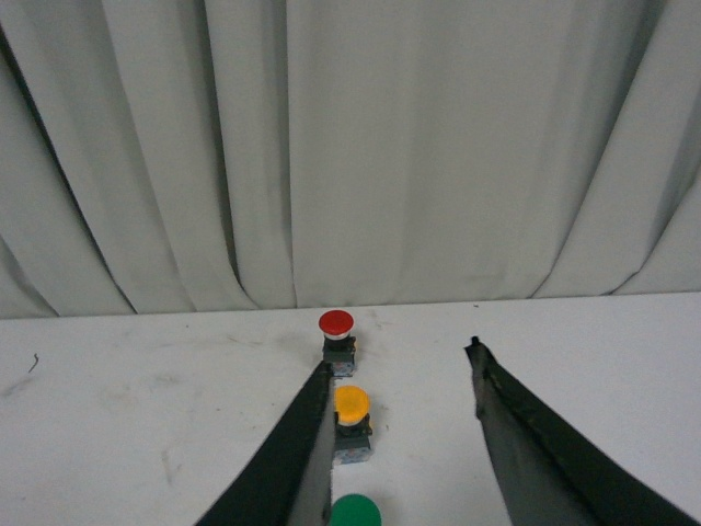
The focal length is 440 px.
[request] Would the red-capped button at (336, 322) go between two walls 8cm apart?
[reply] Yes.
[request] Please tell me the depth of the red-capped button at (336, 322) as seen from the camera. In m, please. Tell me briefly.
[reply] The red-capped button at (336, 322) appears at a camera distance of 0.476m.
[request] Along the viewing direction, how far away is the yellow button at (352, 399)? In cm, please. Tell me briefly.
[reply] The yellow button at (352, 399) sits 38.7cm from the camera.
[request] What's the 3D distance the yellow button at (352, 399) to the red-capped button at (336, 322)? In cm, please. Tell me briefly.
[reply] The yellow button at (352, 399) and the red-capped button at (336, 322) sit about 10.7cm from each other.
